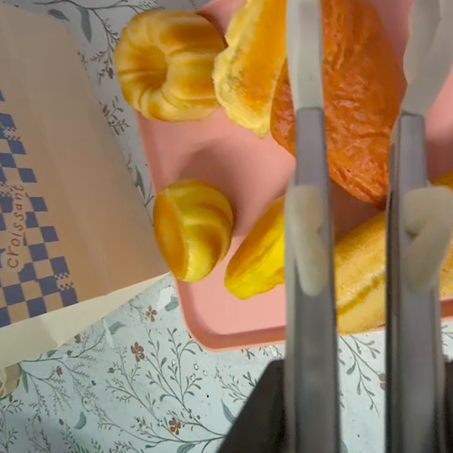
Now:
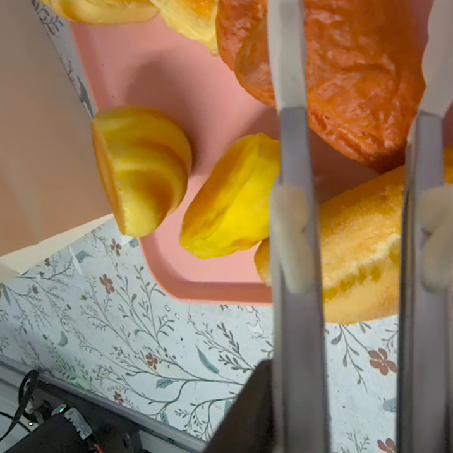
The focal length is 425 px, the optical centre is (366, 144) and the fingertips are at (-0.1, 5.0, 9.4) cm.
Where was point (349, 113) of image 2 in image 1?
[363, 165]
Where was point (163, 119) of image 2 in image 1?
[215, 190]
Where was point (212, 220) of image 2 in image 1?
[254, 263]
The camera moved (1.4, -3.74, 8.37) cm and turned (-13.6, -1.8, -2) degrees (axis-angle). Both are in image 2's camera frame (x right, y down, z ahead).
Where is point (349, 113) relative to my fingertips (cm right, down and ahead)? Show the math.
Same point in image 1: (363, 165)
Lens distortion: small
Corrected for the turn = (363, 165) rotated by (13.6, 1.8, 2) degrees = (378, 63)
Parallax in y = 63 - 113 = -50 px
Pixels from centre = 63 - 144 = -81 px
Depth = (focal length * move down - pixels from centre * move ahead) / parallax = (425 * (-3.74) - (-81) * 8.37) / (-50) = (-1589.5 - (-677.97)) / (-50) = -911.53 / (-50) = 18.2 cm
Right of the camera = (x - centre x) * depth / focal length = (349 - 366) * 18.2 / 425 = -0.7 cm
Down from the camera = (y - centre y) * depth / focal length = (113 - 144) * 18.2 / 425 = -1.3 cm
From the fingertips = (right, down, depth) - fingertips = (-0.7, -1.3, 18.2) - (-0.1, 5.0, 9.4) = (-0.6, -6.3, 8.8) cm
Is that point where the fingertips would close? no
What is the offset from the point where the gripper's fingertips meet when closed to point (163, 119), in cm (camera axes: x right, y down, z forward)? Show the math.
Same point in image 1: (215, 190)
Lens distortion: small
Corrected for the turn = (215, 190) rotated by (13.6, 1.8, 2) degrees = (230, 84)
Parallax in x = 230 - 163 = 67 px
Pixels from centre = 230 - 366 = -136 px
Depth = (focal length * move right - pixels from centre * move ahead) / parallax = (425 * 1.4 - (-136) * 8.37) / 67 = (595 - (-1138.32)) / 67 = 1733.32 / 67 = 25.9 cm
Right of the camera: about -12.5 cm
Down from the camera: about -1.4 cm
From the fingertips = (right, down, depth) - fingertips = (-12.5, -1.4, 25.9) - (-0.1, 5.0, 9.4) = (-12.4, -6.4, 16.5) cm
Is that point where the fingertips would close? no
